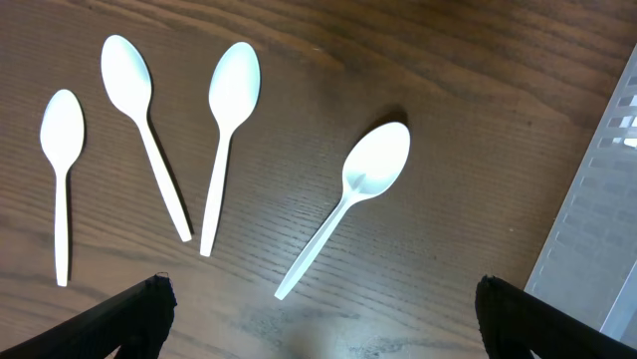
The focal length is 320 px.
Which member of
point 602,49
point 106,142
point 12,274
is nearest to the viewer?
point 602,49

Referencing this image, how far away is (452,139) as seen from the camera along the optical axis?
9.14 inches

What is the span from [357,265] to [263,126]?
0.130 metres

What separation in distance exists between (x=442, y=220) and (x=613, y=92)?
142 millimetres

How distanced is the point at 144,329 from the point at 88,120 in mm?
243

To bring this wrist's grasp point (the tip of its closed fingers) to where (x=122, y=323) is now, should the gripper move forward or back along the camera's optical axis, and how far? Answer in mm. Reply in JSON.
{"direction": "back", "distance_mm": 21}

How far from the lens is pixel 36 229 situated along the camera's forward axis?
0.281 metres

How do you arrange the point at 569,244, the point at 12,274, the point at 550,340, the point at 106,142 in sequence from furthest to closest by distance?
1. the point at 12,274
2. the point at 106,142
3. the point at 569,244
4. the point at 550,340

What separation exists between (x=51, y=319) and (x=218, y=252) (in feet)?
0.592

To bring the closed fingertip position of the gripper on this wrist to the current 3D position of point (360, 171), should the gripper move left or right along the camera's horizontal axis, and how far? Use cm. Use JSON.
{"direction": "right", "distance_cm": 2.9}

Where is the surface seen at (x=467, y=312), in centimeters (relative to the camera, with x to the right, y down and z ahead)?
(11.4, 10.3, 25.1)

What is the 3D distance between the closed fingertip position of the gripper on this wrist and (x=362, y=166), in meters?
0.147

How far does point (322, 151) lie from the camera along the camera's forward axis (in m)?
0.243

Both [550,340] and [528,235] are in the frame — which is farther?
[528,235]

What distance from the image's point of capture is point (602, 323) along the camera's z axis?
22.9 cm

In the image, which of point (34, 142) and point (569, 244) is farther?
point (34, 142)

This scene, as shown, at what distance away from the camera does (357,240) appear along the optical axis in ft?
0.825

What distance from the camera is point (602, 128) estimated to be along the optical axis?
219mm

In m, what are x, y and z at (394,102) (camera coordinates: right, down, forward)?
(0.053, -0.056, 0.232)

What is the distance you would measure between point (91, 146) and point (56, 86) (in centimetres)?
5.4

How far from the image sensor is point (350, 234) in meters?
0.251

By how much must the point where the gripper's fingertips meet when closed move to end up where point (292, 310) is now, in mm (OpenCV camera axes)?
(-23, 74, 171)

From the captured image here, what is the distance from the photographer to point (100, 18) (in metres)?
0.245

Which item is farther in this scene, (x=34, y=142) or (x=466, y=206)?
(x=34, y=142)

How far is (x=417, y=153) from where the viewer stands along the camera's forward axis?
0.775ft

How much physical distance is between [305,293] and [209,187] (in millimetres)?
115

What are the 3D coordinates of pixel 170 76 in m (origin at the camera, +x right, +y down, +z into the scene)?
(-0.116, -0.080, 0.246)
